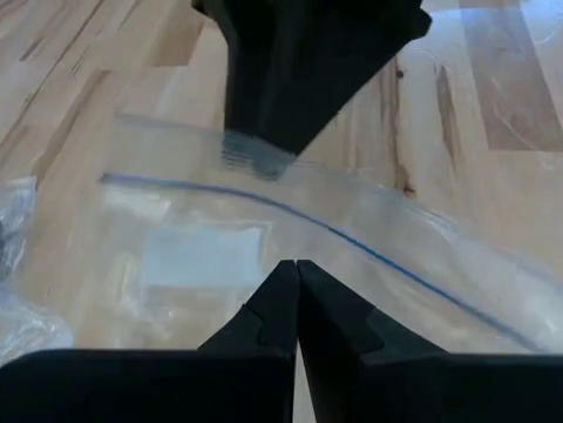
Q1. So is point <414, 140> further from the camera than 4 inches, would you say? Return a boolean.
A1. True

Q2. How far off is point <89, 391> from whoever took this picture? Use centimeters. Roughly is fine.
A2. About 3 centimeters.

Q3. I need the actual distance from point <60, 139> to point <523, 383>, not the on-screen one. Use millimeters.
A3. About 319 millimeters.

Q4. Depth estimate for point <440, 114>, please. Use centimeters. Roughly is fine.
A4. About 26 centimeters.

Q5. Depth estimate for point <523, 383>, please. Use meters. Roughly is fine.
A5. About 0.04 meters.

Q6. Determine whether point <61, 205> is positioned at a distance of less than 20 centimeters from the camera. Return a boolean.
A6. False

